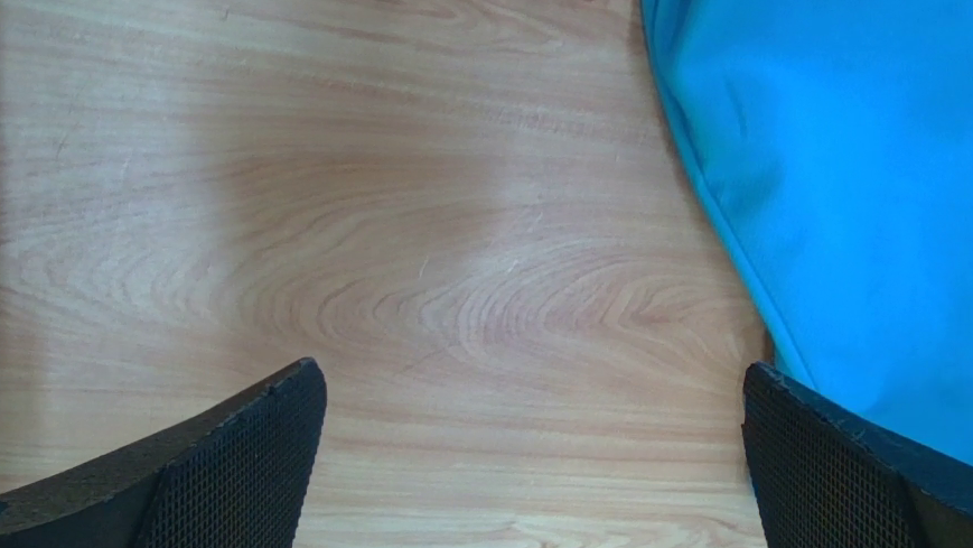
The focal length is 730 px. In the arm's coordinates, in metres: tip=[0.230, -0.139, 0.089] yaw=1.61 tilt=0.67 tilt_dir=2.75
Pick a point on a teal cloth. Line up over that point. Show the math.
Teal cloth: pixel (945, 40)
Spot straight below the gripper: (449, 275)
Error right in the picture ≈ 0.164 m
Error up in the picture ≈ 0.072 m
Picture right, in the arm's axes = (cos(yaw), sin(yaw)) = (cos(1.61), sin(1.61)) = (-0.039, 0.999)
Picture up, in the arm's axes = (-sin(yaw), cos(yaw)) = (-0.999, -0.039)
Move = error right × picture right + error up × picture up = 0.164 × (-0.039, 0.999) + 0.072 × (-0.999, -0.039) = (-0.078, 0.161) m
New position = tip + move = (0.230, -0.139) + (-0.078, 0.161) = (0.152, 0.022) m
Distance to move = √((-0.078)² + 0.161²) = 0.179 m
Lined up before moving (within 0.02 m)? 0.179 ≥ 0.02, so no
